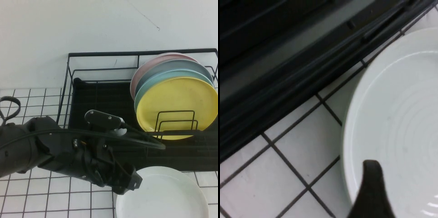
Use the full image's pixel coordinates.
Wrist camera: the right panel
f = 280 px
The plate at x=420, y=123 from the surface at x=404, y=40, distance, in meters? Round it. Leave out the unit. 0.10
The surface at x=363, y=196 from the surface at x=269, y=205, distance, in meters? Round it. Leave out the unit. 0.20
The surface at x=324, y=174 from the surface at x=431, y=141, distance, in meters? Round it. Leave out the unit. 0.13
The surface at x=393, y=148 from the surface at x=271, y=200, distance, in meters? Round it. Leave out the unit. 0.13
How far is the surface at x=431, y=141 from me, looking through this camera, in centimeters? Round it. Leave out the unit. 31
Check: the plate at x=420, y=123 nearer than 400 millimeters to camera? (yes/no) yes
